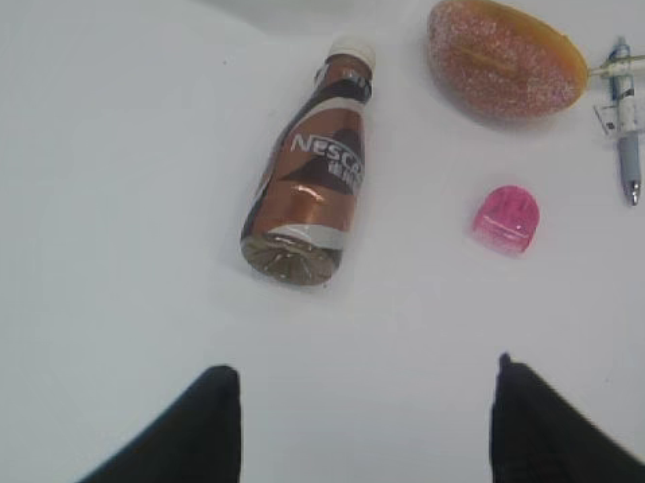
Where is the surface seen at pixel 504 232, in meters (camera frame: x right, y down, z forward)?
(0.113, -0.006, 0.408)

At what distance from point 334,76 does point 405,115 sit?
0.069 m

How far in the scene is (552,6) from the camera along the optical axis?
0.519 metres

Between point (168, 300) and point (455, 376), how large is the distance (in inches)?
6.75

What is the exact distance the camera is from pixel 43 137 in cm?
42.9

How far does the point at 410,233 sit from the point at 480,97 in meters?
0.107

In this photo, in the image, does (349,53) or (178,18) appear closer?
(349,53)

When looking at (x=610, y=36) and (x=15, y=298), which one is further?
(x=610, y=36)

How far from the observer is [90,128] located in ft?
1.426

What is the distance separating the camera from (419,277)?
1.334 ft

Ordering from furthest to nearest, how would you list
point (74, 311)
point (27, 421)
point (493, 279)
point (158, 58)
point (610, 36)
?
point (610, 36) → point (158, 58) → point (493, 279) → point (74, 311) → point (27, 421)

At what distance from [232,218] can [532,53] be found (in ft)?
0.711

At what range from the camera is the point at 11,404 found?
0.358 meters

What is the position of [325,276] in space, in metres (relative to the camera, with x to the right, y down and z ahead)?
(0.002, 0.020, 0.371)

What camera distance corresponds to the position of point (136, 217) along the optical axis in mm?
410

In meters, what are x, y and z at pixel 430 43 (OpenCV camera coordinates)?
(0.075, -0.138, 0.459)

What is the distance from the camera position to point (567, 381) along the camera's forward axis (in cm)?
38.5

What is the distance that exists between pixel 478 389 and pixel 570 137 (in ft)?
0.651

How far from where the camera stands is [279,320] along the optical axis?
1.273 ft

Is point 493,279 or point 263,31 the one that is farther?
point 263,31

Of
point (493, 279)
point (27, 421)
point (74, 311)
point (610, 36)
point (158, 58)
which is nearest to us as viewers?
point (27, 421)

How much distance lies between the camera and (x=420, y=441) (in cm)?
36.4

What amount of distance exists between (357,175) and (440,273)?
0.083 meters
